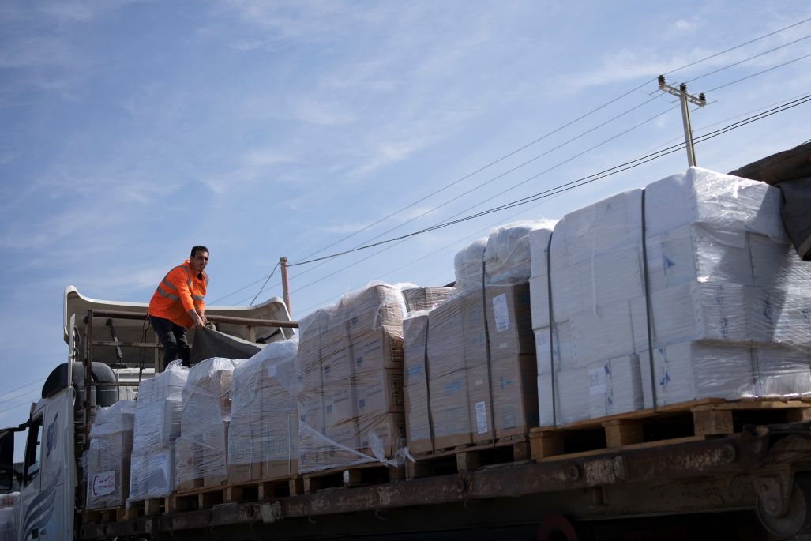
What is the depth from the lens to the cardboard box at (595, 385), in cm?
369.3
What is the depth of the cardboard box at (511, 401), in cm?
414.8
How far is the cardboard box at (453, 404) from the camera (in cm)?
443.4
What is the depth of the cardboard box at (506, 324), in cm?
425.0
